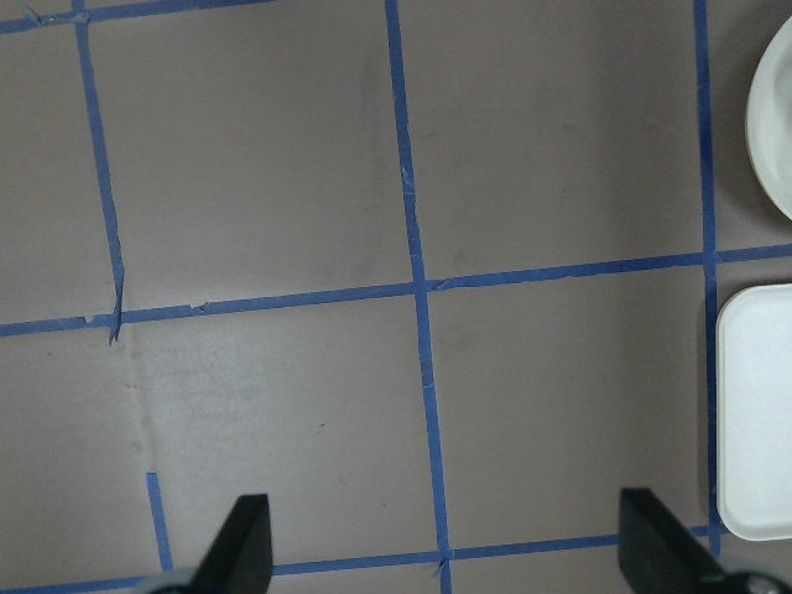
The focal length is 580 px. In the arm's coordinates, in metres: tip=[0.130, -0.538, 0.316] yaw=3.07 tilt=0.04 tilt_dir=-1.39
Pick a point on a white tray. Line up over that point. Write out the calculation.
White tray: pixel (755, 322)
Going straight down, the gripper lands at: (417, 337)
Gap right in the picture ≈ 0.281 m
Gap up in the picture ≈ 0.005 m
Picture right, in the arm's axes = (cos(yaw), sin(yaw)) = (cos(3.07), sin(3.07)) = (-0.997, 0.072)
Picture up, in the arm's axes = (-sin(yaw), cos(yaw)) = (-0.072, -0.997)
Move = gap right × picture right + gap up × picture up = 0.281 × (-0.997, 0.072) + 0.005 × (-0.072, -0.997) = (-0.281, 0.015) m
Goal = tip + move = (0.130, -0.538) + (-0.281, 0.015) = (-0.151, -0.523) m
Length of the move = √((-0.281)² + 0.015²) = 0.281 m
Lined up before moving (within 0.02 m)? 0.281 ≥ 0.02, so no
